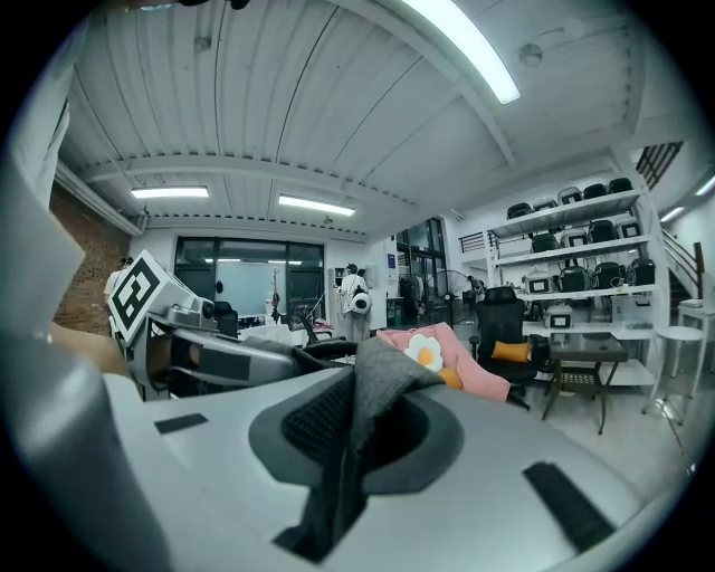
**The armchair at (474, 370) to pixel (301, 297), how far?**
3.91 metres

**Say the depth of pixel (356, 244).**
4.74 metres

**what is the distance from camera to pixel (267, 217) minus the distance to the armchair at (474, 370)**
2.31 metres

**What's the spatial distance between pixel (503, 231) and pixel (267, 217)?**
4.23 metres

